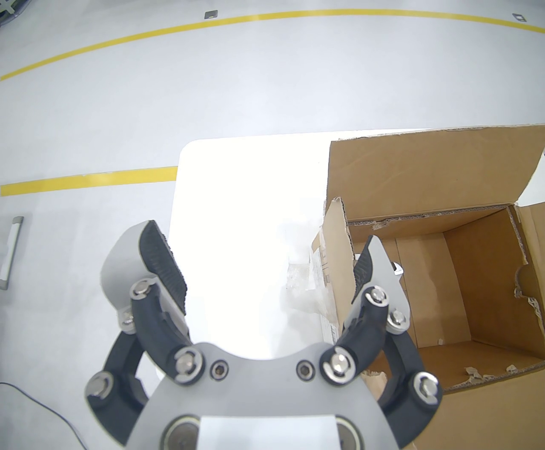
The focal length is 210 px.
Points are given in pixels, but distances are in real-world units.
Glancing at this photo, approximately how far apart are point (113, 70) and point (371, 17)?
2.144m

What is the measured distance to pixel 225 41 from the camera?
151.9 centimetres

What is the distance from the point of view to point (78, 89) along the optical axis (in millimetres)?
1527

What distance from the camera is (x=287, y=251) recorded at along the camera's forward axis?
454mm

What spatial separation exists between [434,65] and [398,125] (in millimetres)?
671

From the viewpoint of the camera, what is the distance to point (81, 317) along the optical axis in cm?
105.5

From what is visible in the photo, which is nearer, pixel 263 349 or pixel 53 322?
pixel 263 349

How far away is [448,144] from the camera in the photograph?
23.0 cm

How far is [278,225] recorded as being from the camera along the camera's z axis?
47.2 cm

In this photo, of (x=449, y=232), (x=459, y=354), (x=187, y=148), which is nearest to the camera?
(x=459, y=354)

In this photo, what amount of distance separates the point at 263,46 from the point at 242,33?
0.823 ft

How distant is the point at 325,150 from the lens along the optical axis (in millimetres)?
515

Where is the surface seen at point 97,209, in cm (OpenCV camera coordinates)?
(-104.8, -10.8, 122.6)

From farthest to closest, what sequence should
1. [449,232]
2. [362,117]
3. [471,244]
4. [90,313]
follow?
[362,117], [90,313], [449,232], [471,244]

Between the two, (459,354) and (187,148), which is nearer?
(459,354)

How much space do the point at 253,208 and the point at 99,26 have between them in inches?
110.09

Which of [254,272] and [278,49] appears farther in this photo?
[278,49]

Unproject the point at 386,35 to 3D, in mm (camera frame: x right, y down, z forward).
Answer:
(932, -1460, 1423)

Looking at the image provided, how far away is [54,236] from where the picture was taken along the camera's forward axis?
3.957 feet

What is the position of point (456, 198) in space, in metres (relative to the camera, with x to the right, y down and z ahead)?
(0.262, -0.039, 0.263)

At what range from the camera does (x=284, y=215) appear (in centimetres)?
47.7

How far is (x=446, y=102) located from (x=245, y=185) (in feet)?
5.240

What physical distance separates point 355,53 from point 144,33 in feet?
5.845
